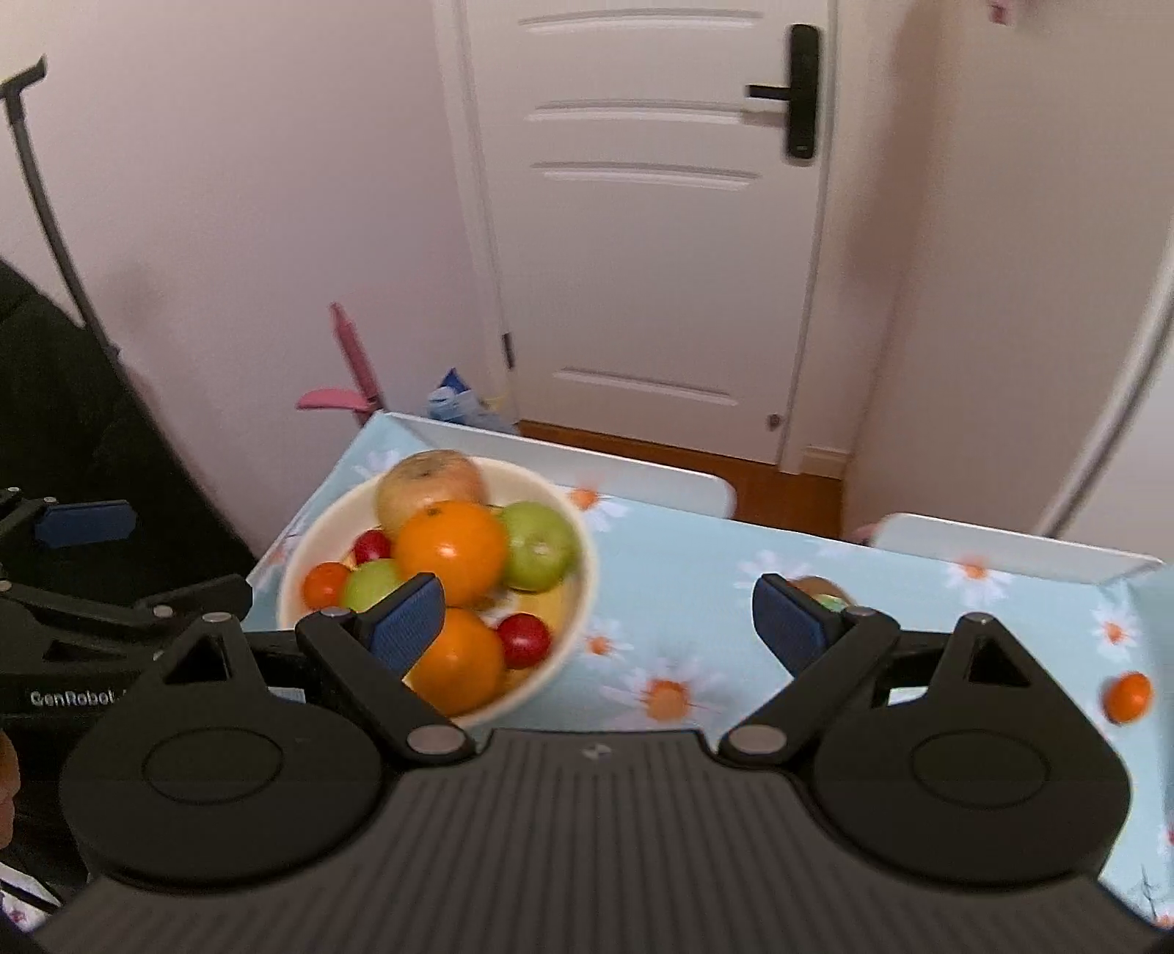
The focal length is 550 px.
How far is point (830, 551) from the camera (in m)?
0.34
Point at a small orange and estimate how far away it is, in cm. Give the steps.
Position in the image: (458, 541)
Edges: (408, 519), (501, 576)
Apparent span = √((501 - 408)² + (576 - 519)²) = 109 px
True span ≈ 5.6 cm
Distance from the camera = focal length × true span / apparent span = 550 × 5.6 / 109 = 28.3 cm
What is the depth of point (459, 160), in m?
1.13
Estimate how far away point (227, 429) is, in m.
0.72
